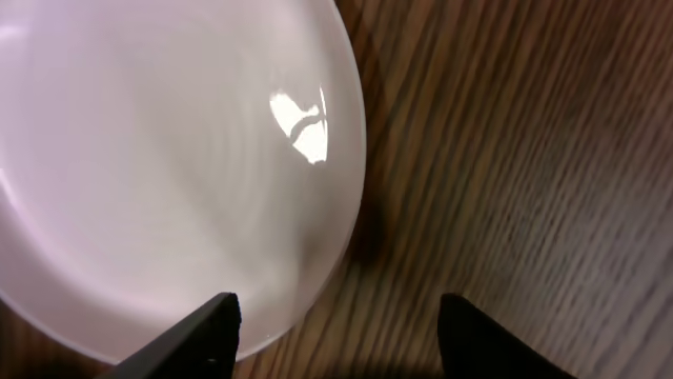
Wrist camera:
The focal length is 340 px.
- For this image, is the surface at <596, 130> less than 20 cm away from the camera? Write 1 for yes and 0 for no.
- 1
- How far is the surface at <513, 296> from where the picture was taken? Answer in a sentence.
- The depth of the surface at <513, 296> is 12.8 cm.
- The surface at <159, 51>: less than 6.7 cm from camera? Write 1 for yes and 0 for no.
- 0
- which one is more distant the surface at <83, 98> or the surface at <650, 337>
Answer in a sentence.
- Of the pair the surface at <83, 98> and the surface at <650, 337>, the one farther out is the surface at <83, 98>.
